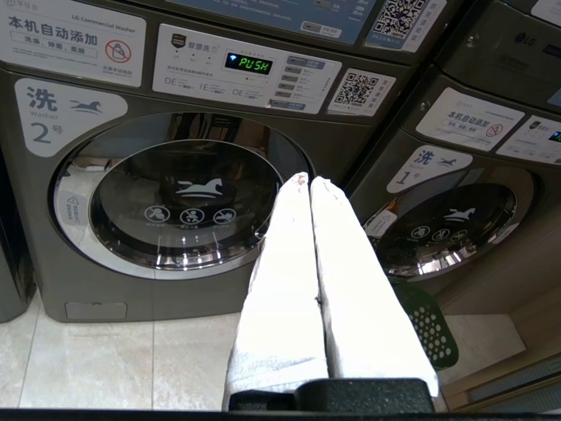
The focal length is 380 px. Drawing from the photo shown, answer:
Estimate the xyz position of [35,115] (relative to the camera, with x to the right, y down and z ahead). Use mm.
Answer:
(-367, -142, 565)

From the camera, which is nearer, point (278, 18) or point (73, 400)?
point (278, 18)

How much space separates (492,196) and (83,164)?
0.960 m

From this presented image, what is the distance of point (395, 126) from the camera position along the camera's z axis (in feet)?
2.569

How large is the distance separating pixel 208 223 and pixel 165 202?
0.122 metres

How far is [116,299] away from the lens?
3.412 feet

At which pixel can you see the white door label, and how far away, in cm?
[66,111], 56.8 cm

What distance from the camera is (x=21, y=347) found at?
1032 millimetres

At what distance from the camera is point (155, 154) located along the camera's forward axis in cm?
68.7

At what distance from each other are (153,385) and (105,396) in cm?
13.0

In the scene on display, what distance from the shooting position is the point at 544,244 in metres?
1.245

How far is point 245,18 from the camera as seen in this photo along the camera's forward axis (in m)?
0.509

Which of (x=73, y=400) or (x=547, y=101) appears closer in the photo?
(x=547, y=101)

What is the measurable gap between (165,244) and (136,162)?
264 mm

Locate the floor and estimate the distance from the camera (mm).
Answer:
(92, 362), 1073 mm

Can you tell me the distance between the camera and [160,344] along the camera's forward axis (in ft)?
3.827

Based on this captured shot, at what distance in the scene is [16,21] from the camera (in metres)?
0.460

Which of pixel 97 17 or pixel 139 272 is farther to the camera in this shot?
pixel 139 272

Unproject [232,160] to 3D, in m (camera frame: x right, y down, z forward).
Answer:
(-0.094, -0.097, 0.744)
